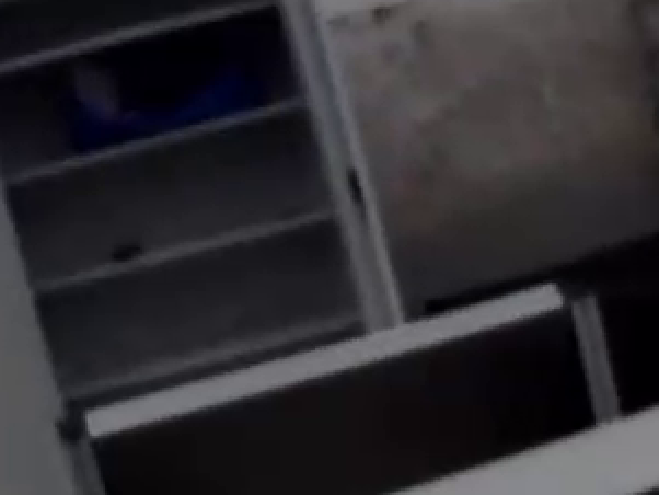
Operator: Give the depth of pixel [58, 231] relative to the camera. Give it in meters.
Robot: Approx. 3.68 metres.
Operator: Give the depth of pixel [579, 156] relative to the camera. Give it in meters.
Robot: Approx. 4.20 metres.
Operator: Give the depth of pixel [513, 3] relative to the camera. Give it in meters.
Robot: Approx. 4.12 metres.
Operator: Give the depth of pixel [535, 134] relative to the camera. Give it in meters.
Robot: Approx. 4.17 metres.
